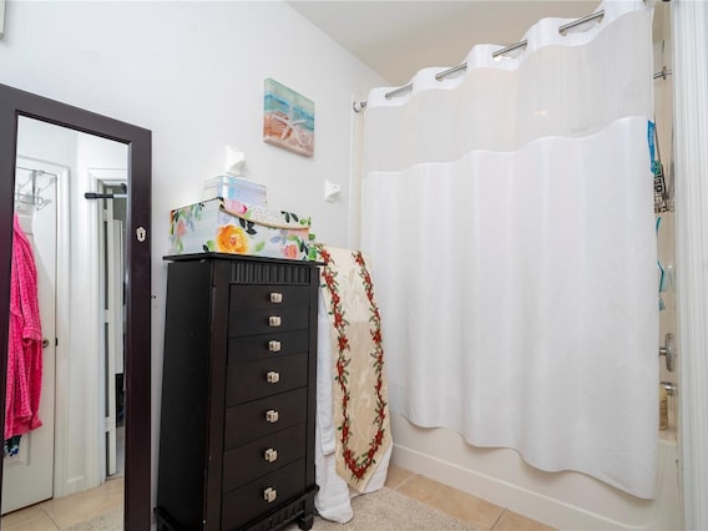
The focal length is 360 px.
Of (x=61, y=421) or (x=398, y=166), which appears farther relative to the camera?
(x=398, y=166)

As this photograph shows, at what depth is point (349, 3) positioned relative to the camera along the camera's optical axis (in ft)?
6.16

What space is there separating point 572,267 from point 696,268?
100 cm

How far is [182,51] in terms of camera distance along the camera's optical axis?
57.7 inches

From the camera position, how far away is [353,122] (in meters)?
2.35

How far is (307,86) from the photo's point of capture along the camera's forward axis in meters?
2.02

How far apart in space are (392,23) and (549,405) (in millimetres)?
2077

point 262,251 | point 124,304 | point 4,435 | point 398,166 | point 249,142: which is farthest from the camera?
point 398,166

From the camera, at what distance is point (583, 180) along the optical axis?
1494 mm

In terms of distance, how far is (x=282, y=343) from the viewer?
1416 millimetres

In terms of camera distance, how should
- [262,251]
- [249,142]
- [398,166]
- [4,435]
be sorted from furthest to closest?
[398,166] > [249,142] > [262,251] > [4,435]

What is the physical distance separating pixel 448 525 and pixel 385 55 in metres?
2.56

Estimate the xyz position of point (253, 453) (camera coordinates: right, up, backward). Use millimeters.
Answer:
(-363, -677, -1301)

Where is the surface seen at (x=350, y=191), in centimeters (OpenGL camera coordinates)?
(-2, 48, -233)

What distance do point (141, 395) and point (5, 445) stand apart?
332 mm

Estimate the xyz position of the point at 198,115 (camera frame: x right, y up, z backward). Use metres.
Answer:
(-0.66, 0.64, -1.52)

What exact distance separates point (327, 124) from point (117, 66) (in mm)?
1121

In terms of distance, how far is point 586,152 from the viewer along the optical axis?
58.7 inches

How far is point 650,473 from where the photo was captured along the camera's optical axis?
4.38ft

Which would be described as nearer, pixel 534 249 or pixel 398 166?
pixel 534 249

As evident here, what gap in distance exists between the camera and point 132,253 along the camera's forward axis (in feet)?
3.91

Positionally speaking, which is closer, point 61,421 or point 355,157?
point 61,421

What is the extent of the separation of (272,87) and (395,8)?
0.79 m
